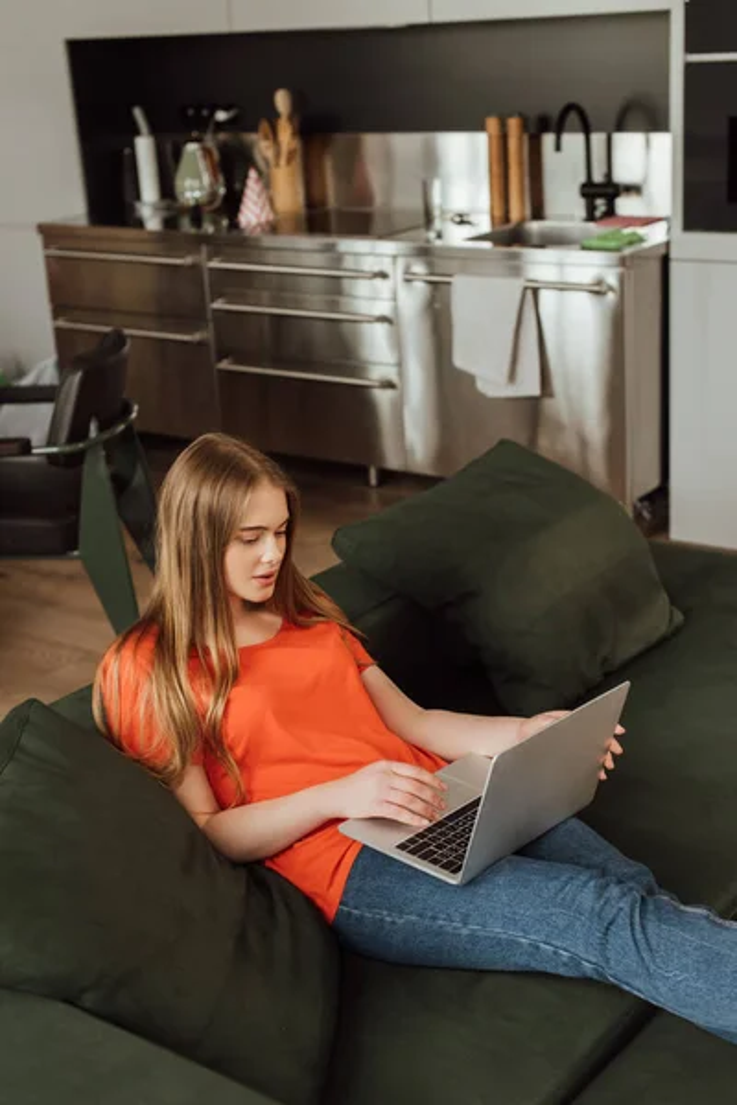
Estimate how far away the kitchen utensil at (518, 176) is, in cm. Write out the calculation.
Edge pixels: (516, 115), (518, 223)
Physical size: about 33.1 cm
Apparent size = sqrt((518 - 516)^2 + (223 - 115)^2) = 108 px
Focal length: about 1510 px
Depth = focal length * physical size / apparent size = 1510 * 33.1 / 108 = 462.8 cm
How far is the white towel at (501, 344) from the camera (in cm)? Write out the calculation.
Edge pixels: (495, 277), (495, 398)
Physical size: about 34.4 cm
Apparent size = 398 - 277 = 121 px
Depth = focal length * physical size / apparent size = 1510 * 34.4 / 121 = 429.3 cm
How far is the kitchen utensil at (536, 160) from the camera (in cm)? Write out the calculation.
Edge pixels: (540, 113), (532, 219)
Physical size: about 33.3 cm
Apparent size = sqrt((540 - 532)^2 + (219 - 113)^2) = 106 px
Depth = focal length * physical size / apparent size = 1510 * 33.3 / 106 = 474.4 cm
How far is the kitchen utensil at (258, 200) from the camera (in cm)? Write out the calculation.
Edge pixels: (257, 171), (245, 233)
Physical size: about 21.0 cm
Apparent size = sqrt((257 - 245)^2 + (233 - 171)^2) = 63 px
Depth = focal length * physical size / apparent size = 1510 * 21.0 / 63 = 503.3 cm
